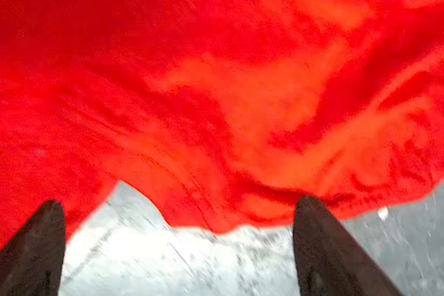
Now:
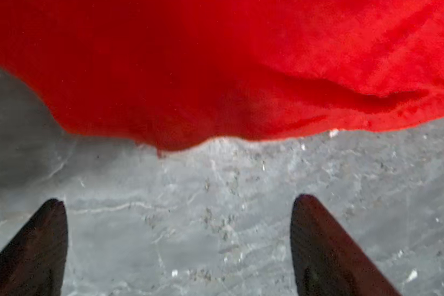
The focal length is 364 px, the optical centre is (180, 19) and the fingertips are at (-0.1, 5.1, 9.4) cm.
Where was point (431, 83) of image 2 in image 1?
[358, 190]
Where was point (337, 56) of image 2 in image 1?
[298, 176]
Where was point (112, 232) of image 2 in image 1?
[189, 292]
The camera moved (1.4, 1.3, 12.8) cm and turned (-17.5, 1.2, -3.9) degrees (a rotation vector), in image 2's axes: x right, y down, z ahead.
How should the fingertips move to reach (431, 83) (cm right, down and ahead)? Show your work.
Match in image 1: (358, 190)
Lens distortion: small
With the camera's turn undone = (358, 190) rotated by (17.5, -1.2, 3.9) degrees = (326, 77)
Disparity in x = 326 − 431 = -105 px
Pixels from centre = 326 − 180 = 146 px
Depth = (focal length × move right − pixels from centre × move ahead) ÷ disparity = (364 × 1.4 − 146 × 12.8) ÷ (-105) = (509.6 − 1868.8) ÷ (-105) = -1359.2 ÷ (-105) = 12.9 cm
Right of the camera ≈ 8.9 cm
Down from the camera ≈ 2.1 cm
From the fingertips = (right, down, depth) − fingertips = (8.9, 2.1, 12.9) − (-0.1, 5.1, 9.4) = (9.0, -3.0, 3.5) cm
Between the fingers? no
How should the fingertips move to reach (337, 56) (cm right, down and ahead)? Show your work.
Match in image 1: (298, 176)
Lens distortion: small
With the camera's turn undone = (298, 176) rotated by (17.5, -1.2, 3.9) degrees = (274, 62)
Disparity in x = 274 − 337 = -63 px
Pixels from centre = 274 − 180 = 94 px
Depth = (focal length × move right − pixels from centre × move ahead) ÷ disparity = (364 × 1.4 − 94 × 12.8) ÷ (-63) = (509.6 − 1203.2) ÷ (-63) = -693.6 ÷ (-63) = 11.0 cm
Right of the camera = (x − centre x) × depth ÷ focal length = (337 − 180) × 11.0 ÷ 364 = 4.7 cm
Down from the camera = (y − centre y) × depth ÷ focal length = (56 − 19) × 11.0 ÷ 364 = 1.1 cm
From the fingertips = (right, down, depth) − fingertips = (4.7, 1.1, 11.0) − (-0.1, 5.1, 9.4) = (4.8, -4.0, 1.6) cm
Between the fingers? no
